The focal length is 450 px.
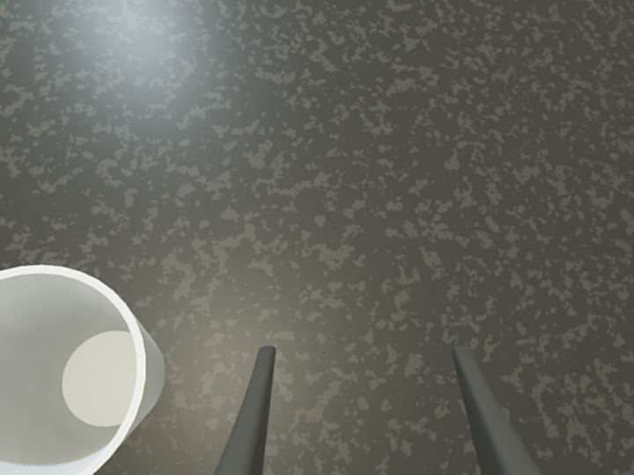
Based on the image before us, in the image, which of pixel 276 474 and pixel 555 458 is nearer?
pixel 276 474

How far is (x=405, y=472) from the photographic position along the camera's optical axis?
0.272 m

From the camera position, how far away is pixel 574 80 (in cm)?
37.8

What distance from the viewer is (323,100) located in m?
0.340

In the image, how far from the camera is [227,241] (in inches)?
11.76

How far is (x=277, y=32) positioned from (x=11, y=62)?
191 mm

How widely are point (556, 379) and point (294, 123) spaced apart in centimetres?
25.3

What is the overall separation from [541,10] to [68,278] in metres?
0.427

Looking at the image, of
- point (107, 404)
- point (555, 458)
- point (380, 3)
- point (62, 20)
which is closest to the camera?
point (107, 404)

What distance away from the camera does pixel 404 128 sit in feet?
1.122

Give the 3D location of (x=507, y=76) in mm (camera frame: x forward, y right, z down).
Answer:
(370, 157, -133)

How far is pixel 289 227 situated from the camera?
1.008 feet

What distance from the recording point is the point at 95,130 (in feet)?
1.014

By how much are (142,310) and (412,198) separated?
19.8 centimetres

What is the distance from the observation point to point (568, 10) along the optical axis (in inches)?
15.74

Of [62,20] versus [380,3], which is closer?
[62,20]

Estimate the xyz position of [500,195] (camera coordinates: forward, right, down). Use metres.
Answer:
(0.336, 0.137, -0.031)
